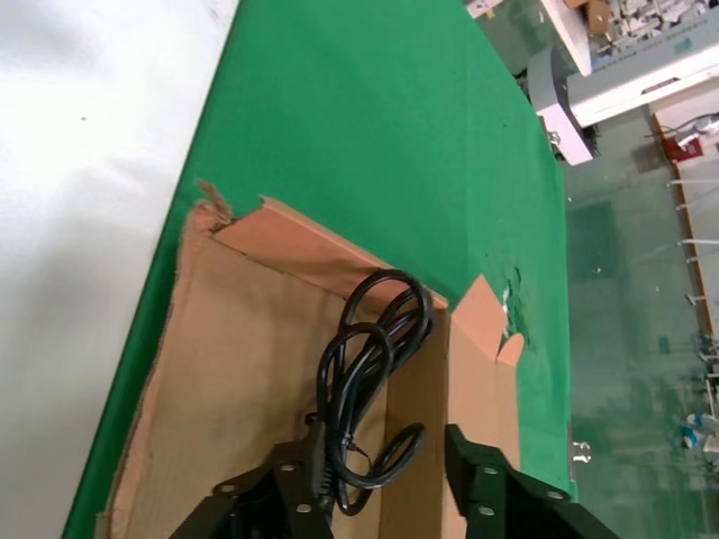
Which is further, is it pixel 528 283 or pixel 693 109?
pixel 693 109

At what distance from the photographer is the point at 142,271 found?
0.22 m

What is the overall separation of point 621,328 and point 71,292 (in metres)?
4.20

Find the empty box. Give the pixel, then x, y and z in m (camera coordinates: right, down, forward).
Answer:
(215, 372), at (-0.078, 0.053, 0.235)

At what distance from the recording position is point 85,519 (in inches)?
7.19

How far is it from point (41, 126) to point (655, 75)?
9.790 ft

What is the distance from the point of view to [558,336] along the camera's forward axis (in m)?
0.63

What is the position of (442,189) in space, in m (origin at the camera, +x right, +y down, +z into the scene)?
(0.085, -0.088, 0.466)

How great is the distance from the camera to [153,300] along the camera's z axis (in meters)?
0.22

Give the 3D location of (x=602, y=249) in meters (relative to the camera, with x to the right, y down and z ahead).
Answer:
(2.049, -0.193, 3.722)

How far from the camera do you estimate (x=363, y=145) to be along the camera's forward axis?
379 mm

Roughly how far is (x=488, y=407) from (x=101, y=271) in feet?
1.14

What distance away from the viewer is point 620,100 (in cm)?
255.2

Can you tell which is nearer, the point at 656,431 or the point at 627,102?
the point at 627,102

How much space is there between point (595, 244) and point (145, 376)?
157.18 inches

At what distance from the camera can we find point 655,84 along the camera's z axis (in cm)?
243.4

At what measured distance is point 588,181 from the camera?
12.555 feet

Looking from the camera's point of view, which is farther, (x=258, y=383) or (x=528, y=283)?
(x=528, y=283)
